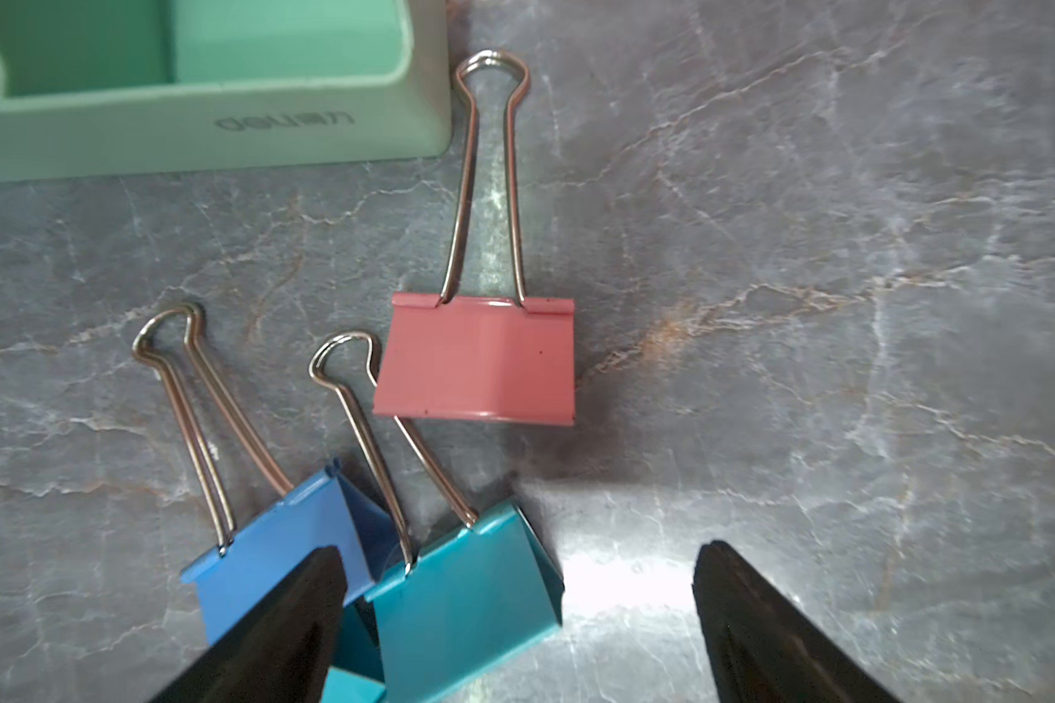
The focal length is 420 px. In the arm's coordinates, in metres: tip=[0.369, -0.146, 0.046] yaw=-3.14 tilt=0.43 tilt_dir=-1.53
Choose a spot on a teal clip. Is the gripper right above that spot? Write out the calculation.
Teal clip: pixel (464, 596)
Where the gripper would land: (522, 509)
Offset right in the image: about -0.016 m
Offset up in the image: about -0.021 m
Image right, in the arm's axes = (cos(yaw), sin(yaw)) = (cos(-3.14), sin(-3.14)) = (-1.000, -0.002)
Image up, in the arm's axes = (-sin(yaw), cos(yaw)) = (0.002, -1.000)
Move = offset right * image right + offset up * image up = -0.016 * (-1.000, -0.002) + (-0.021) * (0.002, -1.000) = (0.016, 0.021) m
Target = tip + move = (0.369, -0.146) + (0.016, 0.021) = (0.385, -0.125) m
Distance to move = sqrt(0.016^2 + 0.021^2) = 0.026 m
Lined up (within 0.02 m)? 0.026 >= 0.02, so no
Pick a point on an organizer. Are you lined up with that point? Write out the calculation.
Organizer: pixel (185, 131)
Where the gripper would land: (522, 509)
Offset right in the image: about -0.079 m
Offset up in the image: about 0.093 m
Image right, in the arm's axes = (cos(yaw), sin(yaw)) = (cos(-3.14), sin(-3.14)) = (-1.000, -0.002)
Image up, in the arm's axes = (-sin(yaw), cos(yaw)) = (0.002, -1.000)
Move = offset right * image right + offset up * image up = -0.079 * (-1.000, -0.002) + 0.093 * (0.002, -1.000) = (0.079, -0.093) m
Target = tip + move = (0.369, -0.146) + (0.079, -0.093) = (0.448, -0.239) m
Distance to move = sqrt(0.079^2 + (-0.093)^2) = 0.122 m
Lined up (within 0.02 m)? 0.122 >= 0.02, so no
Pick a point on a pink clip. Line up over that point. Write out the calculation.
Pink clip: pixel (476, 357)
Where the gripper would land: (522, 509)
Offset right in the image: about -0.012 m
Offset up in the image: about 0.042 m
Image right, in the arm's axes = (cos(yaw), sin(yaw)) = (cos(-3.14), sin(-3.14)) = (-1.000, -0.002)
Image up, in the arm's axes = (-sin(yaw), cos(yaw)) = (0.002, -1.000)
Move = offset right * image right + offset up * image up = -0.012 * (-1.000, -0.002) + 0.042 * (0.002, -1.000) = (0.012, -0.042) m
Target = tip + move = (0.369, -0.146) + (0.012, -0.042) = (0.381, -0.188) m
Distance to move = sqrt(0.012^2 + (-0.042)^2) = 0.044 m
Lined up already (within 0.02 m)? 0.044 >= 0.02, so no
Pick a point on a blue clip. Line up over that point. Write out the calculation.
Blue clip: pixel (288, 524)
Where the gripper would land: (522, 509)
Offset right in the image: about -0.064 m
Offset up in the image: about -0.001 m
Image right, in the arm's axes = (cos(yaw), sin(yaw)) = (cos(-3.14), sin(-3.14)) = (-1.000, -0.002)
Image up, in the arm's axes = (-sin(yaw), cos(yaw)) = (0.002, -1.000)
Move = offset right * image right + offset up * image up = -0.064 * (-1.000, -0.002) + (-0.001) * (0.002, -1.000) = (0.064, 0.001) m
Target = tip + move = (0.369, -0.146) + (0.064, 0.001) = (0.433, -0.145) m
Distance to move = sqrt(0.064^2 + 0.001^2) = 0.064 m
Lined up already (within 0.02 m)? 0.064 >= 0.02, so no
